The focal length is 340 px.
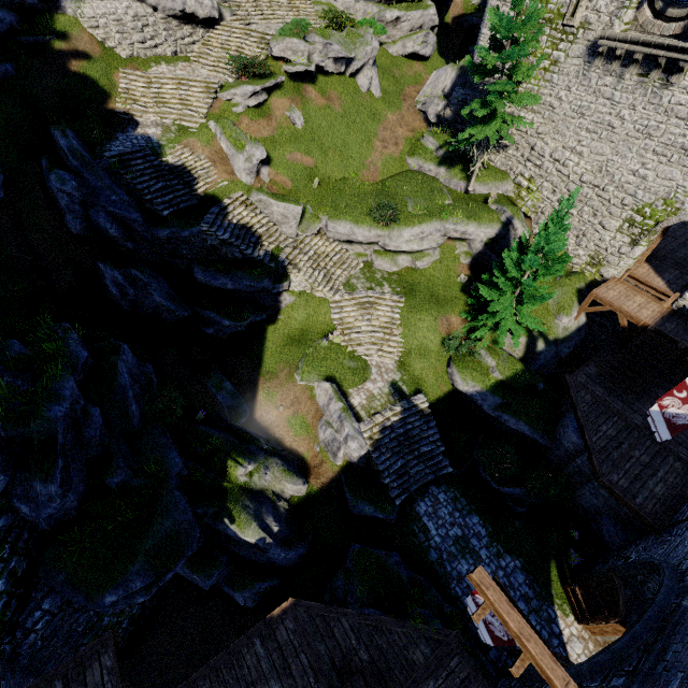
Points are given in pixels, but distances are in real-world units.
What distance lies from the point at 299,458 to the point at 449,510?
25.5 ft

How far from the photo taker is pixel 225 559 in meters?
13.4

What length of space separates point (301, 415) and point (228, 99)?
18965mm

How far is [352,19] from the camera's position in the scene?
24.5m

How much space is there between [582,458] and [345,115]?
80.5ft

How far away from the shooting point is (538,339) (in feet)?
65.5

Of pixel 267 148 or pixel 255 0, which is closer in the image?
pixel 267 148

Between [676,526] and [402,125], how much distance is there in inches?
1062

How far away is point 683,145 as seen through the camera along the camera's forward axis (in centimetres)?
1602

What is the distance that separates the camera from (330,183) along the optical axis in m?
22.4

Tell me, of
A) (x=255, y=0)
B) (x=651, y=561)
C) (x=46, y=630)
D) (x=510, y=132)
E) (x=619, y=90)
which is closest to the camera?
(x=46, y=630)

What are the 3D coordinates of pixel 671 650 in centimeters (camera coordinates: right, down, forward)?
(668, 626, 702)

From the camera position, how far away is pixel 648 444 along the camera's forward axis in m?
15.4

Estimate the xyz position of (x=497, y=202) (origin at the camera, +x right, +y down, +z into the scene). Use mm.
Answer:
(9219, -8508, 20703)

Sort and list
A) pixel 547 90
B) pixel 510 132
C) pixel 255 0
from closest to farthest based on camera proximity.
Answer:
pixel 547 90, pixel 510 132, pixel 255 0

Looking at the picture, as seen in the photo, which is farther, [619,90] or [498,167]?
[498,167]

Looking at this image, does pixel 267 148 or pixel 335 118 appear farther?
pixel 335 118

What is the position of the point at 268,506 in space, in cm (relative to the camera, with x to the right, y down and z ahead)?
(-325, 698, 1473)

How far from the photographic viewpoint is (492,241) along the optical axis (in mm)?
20609

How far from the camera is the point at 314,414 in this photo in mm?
17641

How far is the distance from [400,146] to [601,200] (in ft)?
42.9

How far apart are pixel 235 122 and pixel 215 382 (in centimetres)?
1523

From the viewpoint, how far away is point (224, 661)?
1005cm
